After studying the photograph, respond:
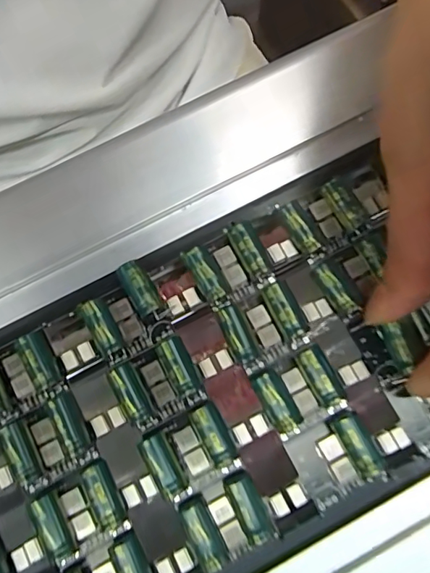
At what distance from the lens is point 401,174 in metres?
0.141

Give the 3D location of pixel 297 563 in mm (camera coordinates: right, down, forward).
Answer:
(27, 90, 159)

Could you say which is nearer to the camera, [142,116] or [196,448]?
[196,448]

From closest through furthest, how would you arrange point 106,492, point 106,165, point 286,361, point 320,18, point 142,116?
point 106,492
point 286,361
point 142,116
point 106,165
point 320,18

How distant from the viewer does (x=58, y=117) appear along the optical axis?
0.296 m

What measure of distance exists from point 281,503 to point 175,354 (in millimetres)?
61

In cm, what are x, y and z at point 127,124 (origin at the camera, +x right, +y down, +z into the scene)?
(-6.1, -11.3, 33.7)

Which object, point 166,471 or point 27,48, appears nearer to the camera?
point 166,471

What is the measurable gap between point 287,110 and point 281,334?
26.0 centimetres

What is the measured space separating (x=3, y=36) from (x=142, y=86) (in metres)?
0.096

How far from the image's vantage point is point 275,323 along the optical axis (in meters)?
0.175

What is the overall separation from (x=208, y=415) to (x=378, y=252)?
8.4 cm

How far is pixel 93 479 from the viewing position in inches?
6.23

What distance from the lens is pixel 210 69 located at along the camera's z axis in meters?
0.359

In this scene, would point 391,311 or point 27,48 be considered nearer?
point 391,311

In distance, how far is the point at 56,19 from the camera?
0.269m

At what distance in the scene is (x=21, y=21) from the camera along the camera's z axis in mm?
262

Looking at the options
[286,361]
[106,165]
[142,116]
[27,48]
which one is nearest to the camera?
[286,361]

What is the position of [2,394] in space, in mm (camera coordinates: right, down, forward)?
(-73, 37, 166)

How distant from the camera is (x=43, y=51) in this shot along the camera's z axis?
27.4cm

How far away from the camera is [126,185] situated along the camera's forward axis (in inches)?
16.20

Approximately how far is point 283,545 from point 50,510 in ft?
0.257

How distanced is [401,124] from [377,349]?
0.262ft
